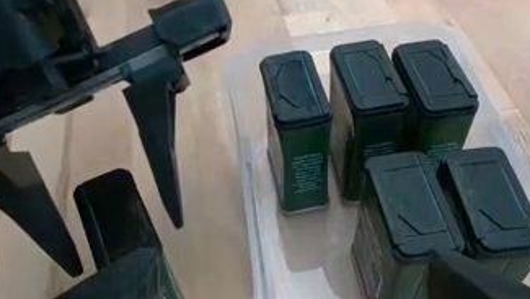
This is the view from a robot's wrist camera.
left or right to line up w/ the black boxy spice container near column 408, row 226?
right

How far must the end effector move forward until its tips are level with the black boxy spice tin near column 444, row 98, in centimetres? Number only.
17.6

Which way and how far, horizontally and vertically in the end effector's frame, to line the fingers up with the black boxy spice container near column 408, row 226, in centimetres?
right by 6.2; down by 4.6

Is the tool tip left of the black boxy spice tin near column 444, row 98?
yes

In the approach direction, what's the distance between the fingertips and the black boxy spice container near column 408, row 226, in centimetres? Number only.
11.2

